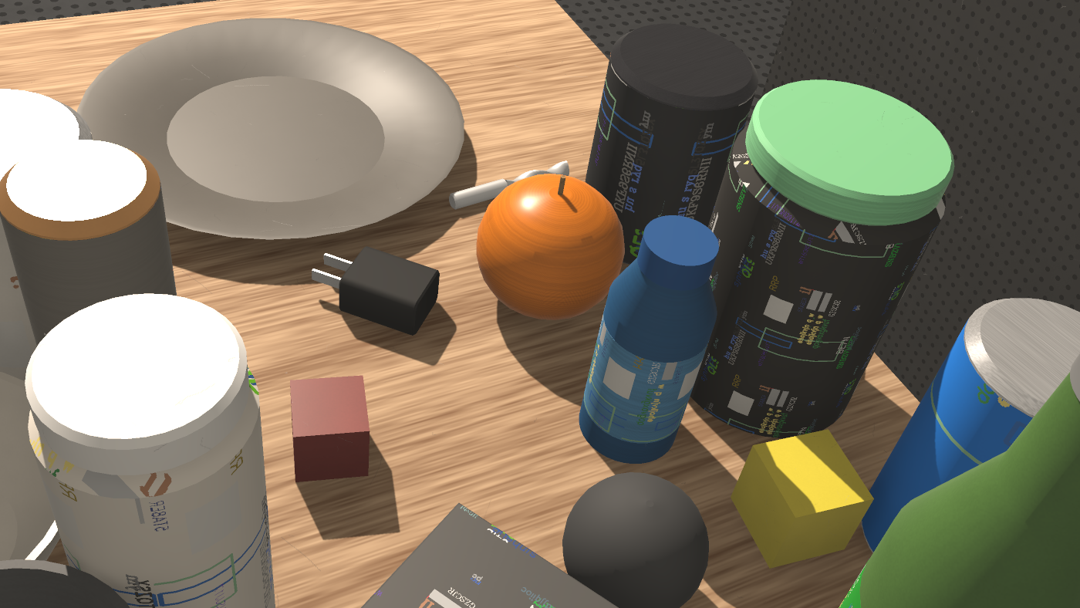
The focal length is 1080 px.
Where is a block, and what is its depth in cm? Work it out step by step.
Position in the image: (329, 428)
Opposite edges: (327, 378), (333, 478)
Span in pixels = √((333 - 327)² + (478 - 378)²) = 100 px
Physical span ≈ 4.2 cm
Depth = focal length · physical span / span in pixels = 1080 · 4.2 / 100 = 45.4 cm
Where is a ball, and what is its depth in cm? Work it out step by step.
Position in the image: (636, 542)
Opposite edges: (562, 540), (708, 540)
Span in pixels = 708 - 562 = 146 px
Physical span ≈ 5.5 cm
Depth = focal length · physical span / span in pixels = 1080 · 5.5 / 146 = 40.7 cm
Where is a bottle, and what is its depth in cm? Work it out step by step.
Position in the image: (651, 342)
Opposite edges: (601, 322), (703, 356)
Span in pixels = √((703 - 601)² + (356 - 322)²) = 108 px
Physical span ≈ 4.4 cm
Depth = focal length · physical span / span in pixels = 1080 · 4.4 / 108 = 44.0 cm
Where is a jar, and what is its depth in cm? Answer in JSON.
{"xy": [815, 250], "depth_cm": 42.2}
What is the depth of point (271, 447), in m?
0.47
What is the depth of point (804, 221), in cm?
41.8
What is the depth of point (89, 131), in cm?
43.3
